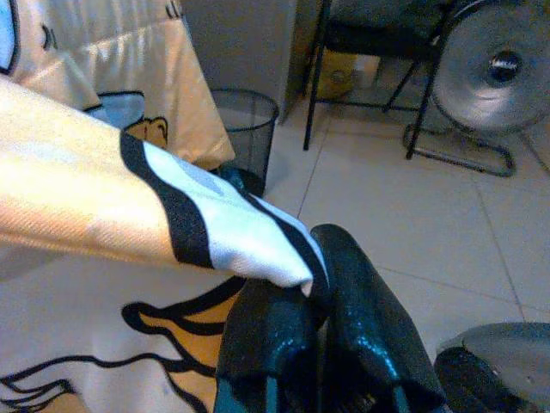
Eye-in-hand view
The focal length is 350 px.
From the camera, how far is the floor fan at (498, 77)? 1.175 meters
From the camera, how far is point (165, 50)? 0.540 meters
From the camera, how far is point (141, 120)? 0.510 meters
From the camera, how far is point (474, 260)? 0.886 meters
